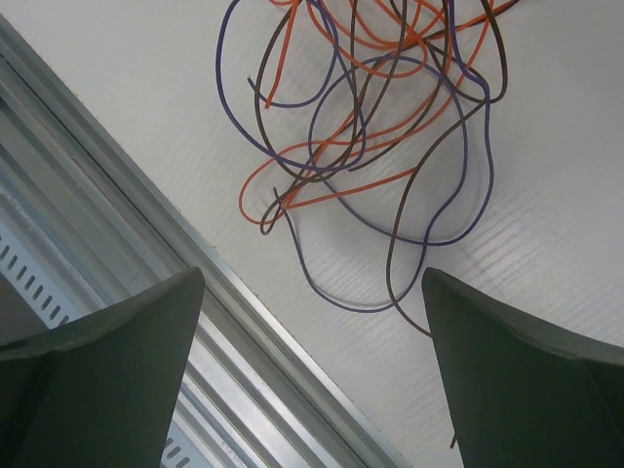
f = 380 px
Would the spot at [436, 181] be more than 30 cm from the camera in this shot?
No
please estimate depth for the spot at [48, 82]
About 28.0 cm
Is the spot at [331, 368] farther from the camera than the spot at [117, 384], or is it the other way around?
The spot at [331, 368]
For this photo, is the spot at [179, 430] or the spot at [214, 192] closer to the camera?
The spot at [214, 192]
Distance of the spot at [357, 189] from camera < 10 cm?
No
